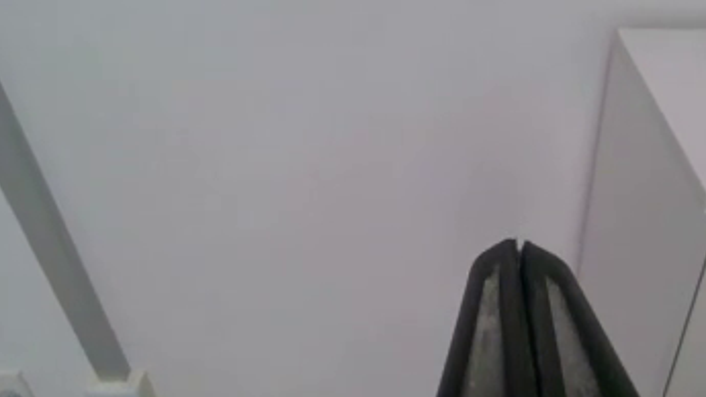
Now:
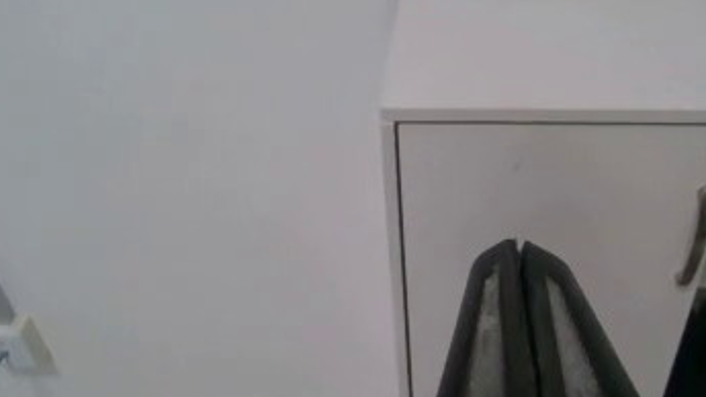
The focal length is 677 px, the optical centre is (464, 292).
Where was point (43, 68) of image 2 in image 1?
[198, 116]
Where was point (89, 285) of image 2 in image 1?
[216, 340]
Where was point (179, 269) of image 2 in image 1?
[315, 323]
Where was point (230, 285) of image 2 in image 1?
[368, 339]
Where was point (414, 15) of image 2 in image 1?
[661, 65]
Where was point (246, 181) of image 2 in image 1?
[404, 232]
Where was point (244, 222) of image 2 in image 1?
[395, 275]
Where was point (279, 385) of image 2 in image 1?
out of view
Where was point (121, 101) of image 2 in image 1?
[280, 150]
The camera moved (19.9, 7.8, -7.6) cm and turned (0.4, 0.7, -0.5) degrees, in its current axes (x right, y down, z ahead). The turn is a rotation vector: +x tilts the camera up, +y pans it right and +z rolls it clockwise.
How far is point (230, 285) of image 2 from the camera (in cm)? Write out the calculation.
In image 1: (368, 339)
Lens distortion: small
With the camera's turn undone = (368, 339) rotated by (-0.4, -0.7, 0.5) degrees = (359, 343)
Parallax in x = 359 - 230 = 129 px
Pixels from centre = 359 - 464 = -105 px
Depth = (focal length * move right - pixels from centre * move ahead) / parallax = (677 * 19.9 - (-105) * (-7.6)) / 129 = (13472.3 - 798) / 129 = 12674.3 / 129 = 98.3 cm
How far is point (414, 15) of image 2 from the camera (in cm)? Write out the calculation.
In image 1: (661, 65)
Lens distortion: small
With the camera's turn undone = (661, 65) rotated by (-0.4, -0.7, 0.5) degrees = (654, 73)
Parallax in x = 654 - 414 = 240 px
Pixels from centre = 654 - 464 = 190 px
Depth = (focal length * move right - pixels from centre * move ahead) / parallax = (677 * 19.9 - 190 * (-7.6)) / 240 = (13472.3 - (-1444)) / 240 = 14916.3 / 240 = 62.2 cm
